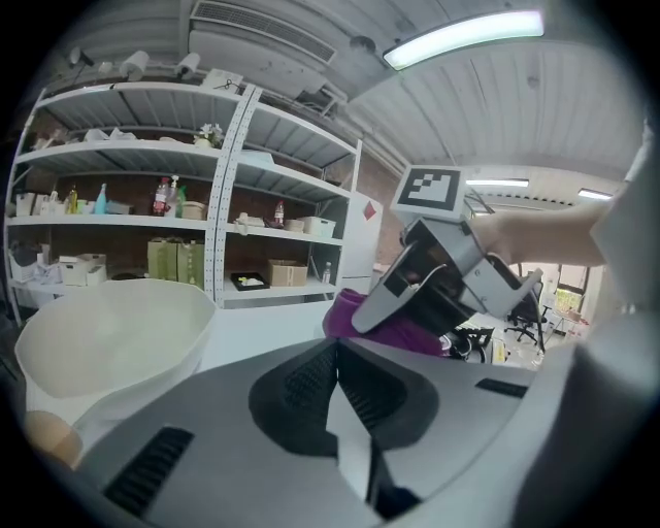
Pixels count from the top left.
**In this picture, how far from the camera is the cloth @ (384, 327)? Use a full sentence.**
The range from the camera to the cloth @ (384, 327) is 15.1 cm.

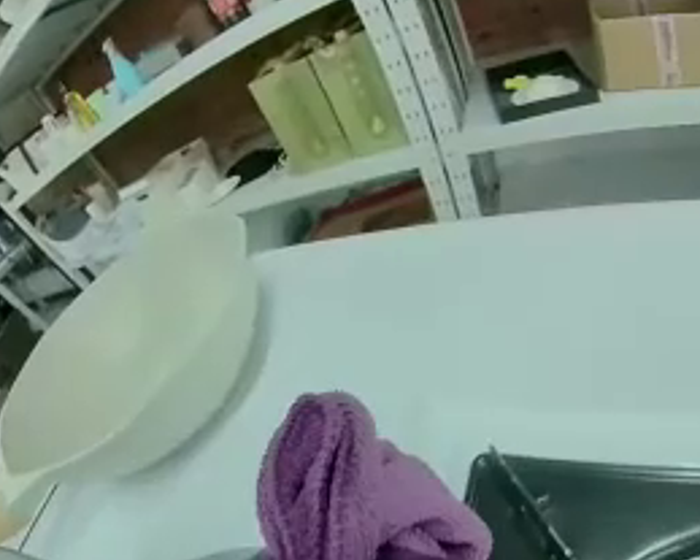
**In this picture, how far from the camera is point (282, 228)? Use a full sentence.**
The range from the camera to point (282, 228) is 174.7 cm.

